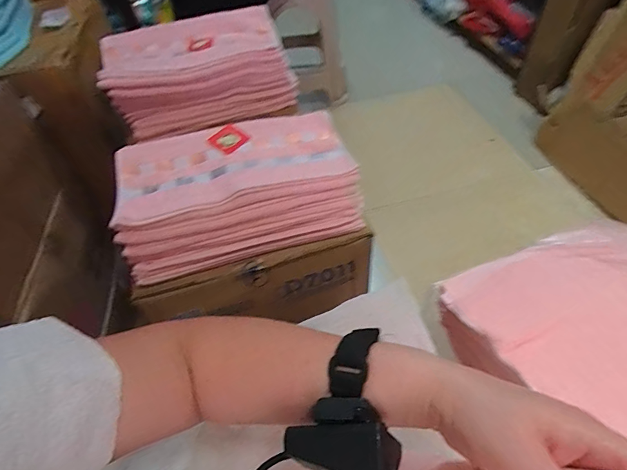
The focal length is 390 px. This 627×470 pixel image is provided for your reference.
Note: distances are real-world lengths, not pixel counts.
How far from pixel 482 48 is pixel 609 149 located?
2.932 ft

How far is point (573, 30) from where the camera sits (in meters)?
1.287

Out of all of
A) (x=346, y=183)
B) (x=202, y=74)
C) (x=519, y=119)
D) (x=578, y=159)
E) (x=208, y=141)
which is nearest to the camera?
(x=346, y=183)

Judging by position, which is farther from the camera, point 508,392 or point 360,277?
point 360,277

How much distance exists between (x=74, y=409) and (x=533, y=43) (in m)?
1.721

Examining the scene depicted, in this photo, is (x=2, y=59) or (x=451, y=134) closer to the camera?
(x=2, y=59)

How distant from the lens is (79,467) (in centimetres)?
20.3

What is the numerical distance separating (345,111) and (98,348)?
1.461 meters

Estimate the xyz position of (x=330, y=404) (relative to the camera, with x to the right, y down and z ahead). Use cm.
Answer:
(1.1, 10.9, 25.2)

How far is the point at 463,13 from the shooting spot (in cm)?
186.5

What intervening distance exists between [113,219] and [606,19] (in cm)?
138.7

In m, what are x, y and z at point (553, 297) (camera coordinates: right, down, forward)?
(0.333, 0.087, 0.545)

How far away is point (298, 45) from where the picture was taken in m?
1.800

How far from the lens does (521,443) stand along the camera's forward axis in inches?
7.82

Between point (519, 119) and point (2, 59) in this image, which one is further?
point (519, 119)

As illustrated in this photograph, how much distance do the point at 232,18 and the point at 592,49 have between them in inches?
40.98

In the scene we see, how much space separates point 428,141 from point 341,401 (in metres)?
1.353

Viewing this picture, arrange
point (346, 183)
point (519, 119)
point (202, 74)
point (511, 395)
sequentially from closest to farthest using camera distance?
point (511, 395), point (346, 183), point (202, 74), point (519, 119)

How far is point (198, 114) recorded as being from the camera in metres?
0.800

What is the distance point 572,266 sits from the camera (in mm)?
584

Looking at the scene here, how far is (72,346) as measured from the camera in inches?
8.90

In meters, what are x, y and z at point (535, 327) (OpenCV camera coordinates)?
(0.288, 0.120, 0.508)

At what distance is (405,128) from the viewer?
1.509m
